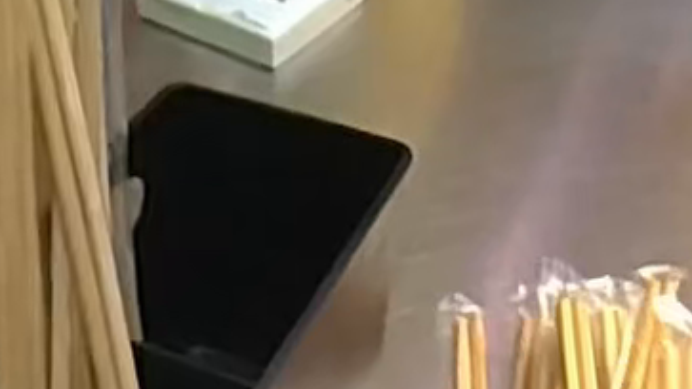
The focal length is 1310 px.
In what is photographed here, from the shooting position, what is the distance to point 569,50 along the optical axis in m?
0.84

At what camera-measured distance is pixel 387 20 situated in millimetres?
824

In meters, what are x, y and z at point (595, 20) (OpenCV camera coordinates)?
(0.161, -0.113, 0.855)

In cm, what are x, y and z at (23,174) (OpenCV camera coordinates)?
(-9.0, -0.5, 36.2)

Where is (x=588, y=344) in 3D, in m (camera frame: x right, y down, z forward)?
(0.090, 0.056, 0.501)

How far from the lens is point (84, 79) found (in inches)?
14.69

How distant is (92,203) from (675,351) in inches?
8.97

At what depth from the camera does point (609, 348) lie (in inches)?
19.66

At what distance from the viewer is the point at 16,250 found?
1.207ft

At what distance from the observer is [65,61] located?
1.200 ft

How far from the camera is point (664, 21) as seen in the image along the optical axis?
0.83m

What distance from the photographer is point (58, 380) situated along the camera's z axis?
0.40m

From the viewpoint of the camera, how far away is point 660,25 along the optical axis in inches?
32.58

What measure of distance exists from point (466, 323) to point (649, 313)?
0.09 metres

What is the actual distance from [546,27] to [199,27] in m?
0.26

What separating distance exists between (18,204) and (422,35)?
497 millimetres
